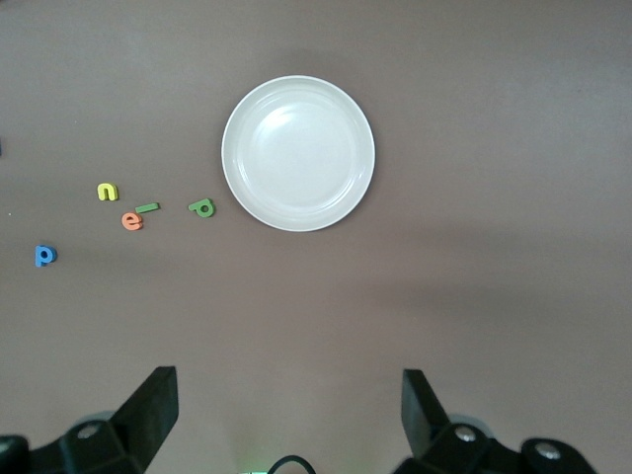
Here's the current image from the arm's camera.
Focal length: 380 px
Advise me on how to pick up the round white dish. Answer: Grip it gently by the rim.
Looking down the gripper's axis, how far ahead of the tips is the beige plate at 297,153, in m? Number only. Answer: 0.37
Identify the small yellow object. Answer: It is a toy letter shaped like a lowercase n.
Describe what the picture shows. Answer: A white plate and a few small colorful toy letters lie on a plain grayish-brown surface, with dark gripper parts at the bottom edge.
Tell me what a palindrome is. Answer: A palindrome is a word or phrase that reads the same forwards and backwards, such as "level".
